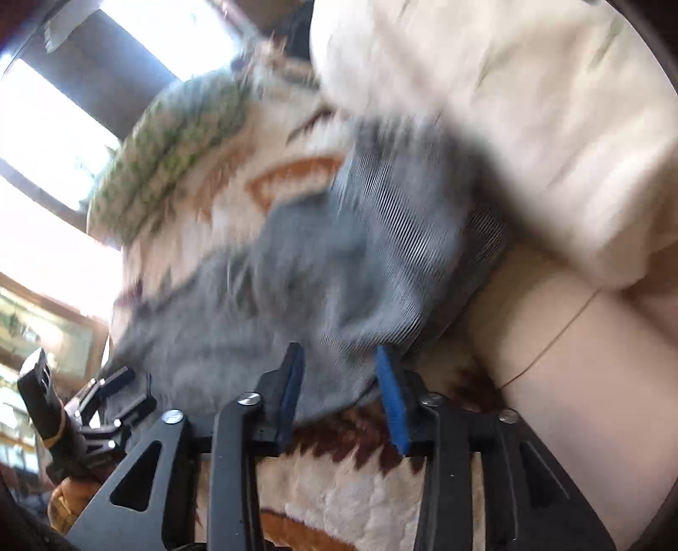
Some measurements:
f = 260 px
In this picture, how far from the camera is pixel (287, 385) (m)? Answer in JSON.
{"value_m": 0.083}

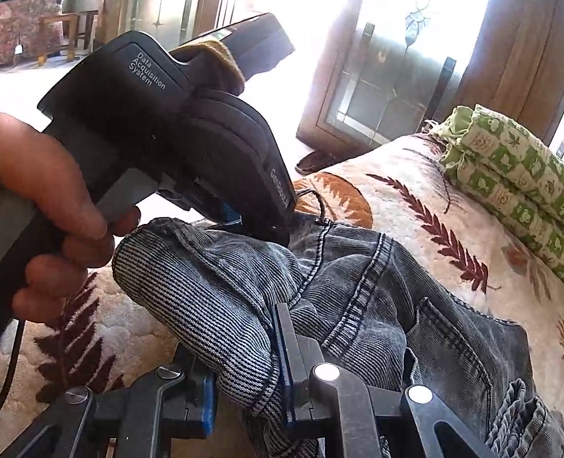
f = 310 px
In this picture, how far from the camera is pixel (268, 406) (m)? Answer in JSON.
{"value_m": 0.087}

